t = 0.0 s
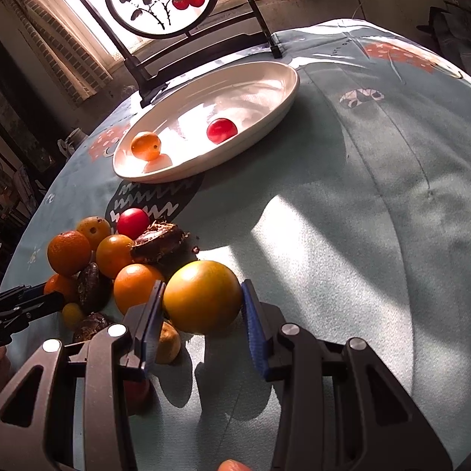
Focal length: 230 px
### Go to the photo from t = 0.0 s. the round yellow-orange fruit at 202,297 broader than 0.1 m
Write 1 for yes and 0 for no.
0

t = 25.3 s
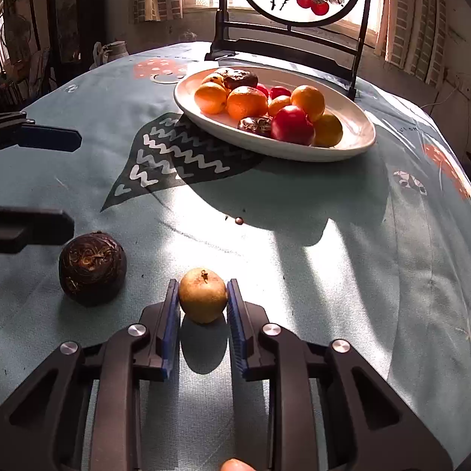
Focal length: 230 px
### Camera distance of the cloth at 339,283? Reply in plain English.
I'd say 0.128 m.

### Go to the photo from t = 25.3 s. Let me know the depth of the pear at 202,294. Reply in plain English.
Depth: 0.104 m.

